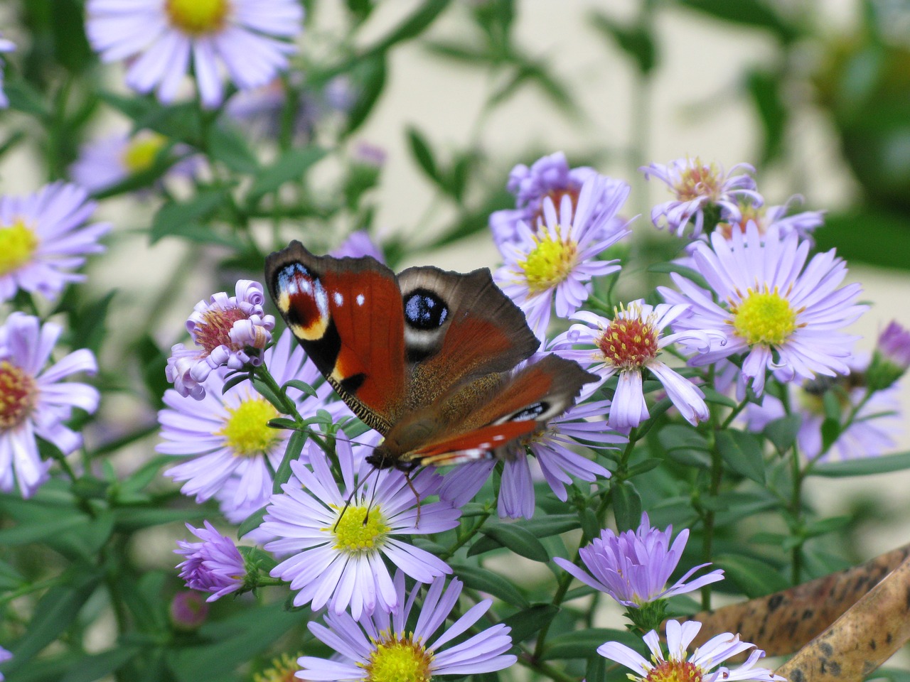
Checking: how far is the peacock butterfly at column 421, row 356 from my camera right now? Give it in millimetres.
225 mm
How far off is the green leaf at column 585, row 643 from whoever took this picture? Give it in millimetres.
210 mm
Distance from the purple aster flower at column 770, row 307 to the green leaf at column 585, row 643? Give it in millimetres.
54 mm
how far away is the purple aster flower at column 770, row 307 from the camera in this shot
Give it in millimetres.
214 mm
Guess how far point column 498, row 323 is from the lens. Give it in millimetres.
213 mm
Distance of point column 517, row 484 from the lens? Give it in millimetres.
198 mm
Point column 481, row 300 is how far from the camera? Give it in millimetres.
215 mm
